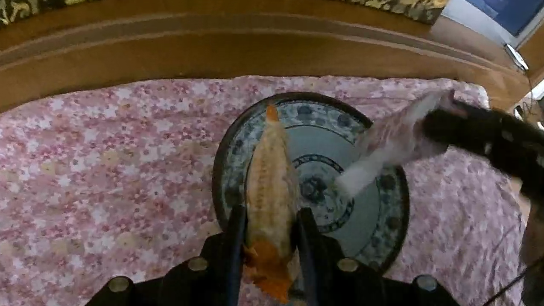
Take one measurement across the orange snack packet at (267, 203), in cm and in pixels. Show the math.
True size ≈ 2.5 cm
Endpoints: (244, 202), (297, 205)
Size in the image = √((297 - 244)² + (205 - 202)²) = 53 px
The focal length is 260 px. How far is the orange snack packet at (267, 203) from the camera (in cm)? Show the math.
Distance from the camera = focal length × true size / size in the image = 260 × 2.5 / 53 = 12.3 cm
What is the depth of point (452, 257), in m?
0.21
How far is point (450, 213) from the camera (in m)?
0.24
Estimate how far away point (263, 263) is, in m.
0.10
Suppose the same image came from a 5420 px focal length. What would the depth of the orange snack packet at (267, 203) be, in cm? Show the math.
Distance from the camera = focal length × true size / size in the image = 5420 × 2.5 / 53 = 255.7 cm
